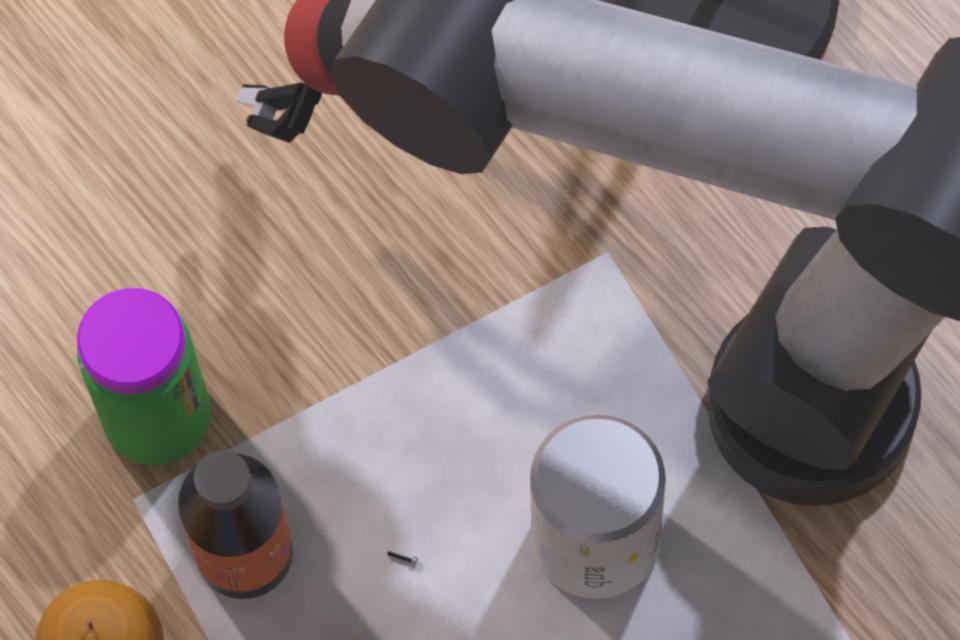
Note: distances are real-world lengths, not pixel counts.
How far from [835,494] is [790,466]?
0.105 ft

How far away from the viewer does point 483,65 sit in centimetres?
150.5

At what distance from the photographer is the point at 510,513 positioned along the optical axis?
179.5cm

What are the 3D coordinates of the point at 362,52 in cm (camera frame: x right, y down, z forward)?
(-5.7, -13.0, 150.8)

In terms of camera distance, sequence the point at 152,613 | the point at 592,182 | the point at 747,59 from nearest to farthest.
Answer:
1. the point at 747,59
2. the point at 152,613
3. the point at 592,182

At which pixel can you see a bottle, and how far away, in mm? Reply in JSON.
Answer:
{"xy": [236, 525], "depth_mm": 1686}

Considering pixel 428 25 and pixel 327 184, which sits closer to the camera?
pixel 428 25

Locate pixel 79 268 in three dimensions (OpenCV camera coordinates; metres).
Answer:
(-0.240, -0.031, 1.862)

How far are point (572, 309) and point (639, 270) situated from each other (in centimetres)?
4.8

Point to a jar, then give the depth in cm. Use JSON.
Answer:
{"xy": [143, 376], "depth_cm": 169.7}

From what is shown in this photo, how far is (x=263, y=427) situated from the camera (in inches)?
71.66

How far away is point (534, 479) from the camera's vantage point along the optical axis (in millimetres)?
1688

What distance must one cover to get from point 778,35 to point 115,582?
525 mm

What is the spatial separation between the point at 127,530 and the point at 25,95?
292 millimetres

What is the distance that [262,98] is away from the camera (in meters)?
1.74

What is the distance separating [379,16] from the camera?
152.0 cm

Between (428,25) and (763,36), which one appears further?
(763,36)

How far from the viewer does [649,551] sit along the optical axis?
1735mm

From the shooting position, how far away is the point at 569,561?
5.633 feet
